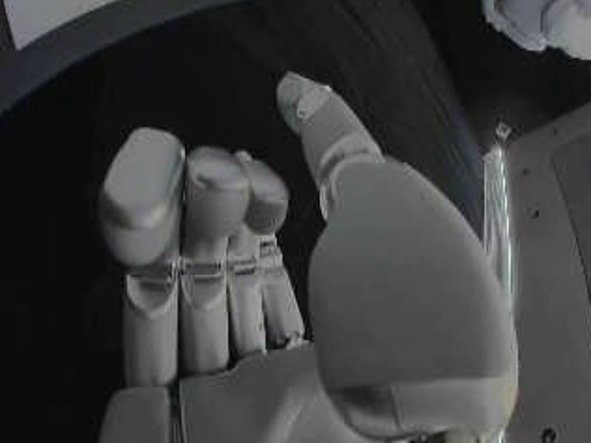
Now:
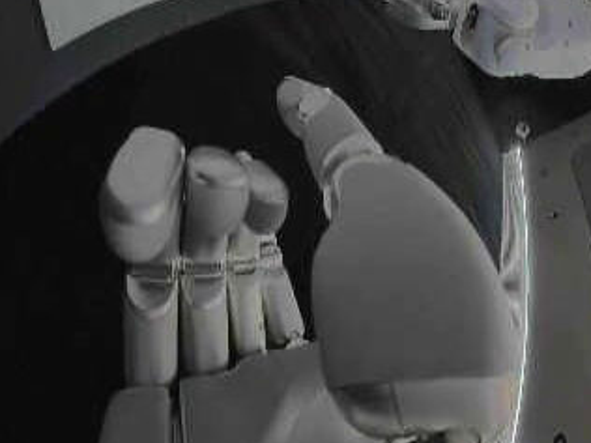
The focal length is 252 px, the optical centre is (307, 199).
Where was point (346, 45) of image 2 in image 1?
[325, 47]
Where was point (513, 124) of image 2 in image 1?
[494, 125]
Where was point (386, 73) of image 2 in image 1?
[365, 74]
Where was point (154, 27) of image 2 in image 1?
[119, 25]
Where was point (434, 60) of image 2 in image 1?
[414, 62]
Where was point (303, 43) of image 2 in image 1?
[281, 45]
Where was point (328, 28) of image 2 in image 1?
[306, 30]
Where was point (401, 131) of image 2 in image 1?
[380, 132]
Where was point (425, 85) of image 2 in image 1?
[405, 86]
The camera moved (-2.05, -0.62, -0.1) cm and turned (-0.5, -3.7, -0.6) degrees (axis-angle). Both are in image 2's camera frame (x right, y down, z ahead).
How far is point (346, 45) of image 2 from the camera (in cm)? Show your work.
Match in image 1: (325, 47)
Lens distortion: too large to triangulate
Estimated depth ≈ 104.1 cm
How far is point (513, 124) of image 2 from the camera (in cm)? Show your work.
Match in image 1: (494, 125)
Lens distortion: too large to triangulate
Estimated depth ≈ 220.2 cm
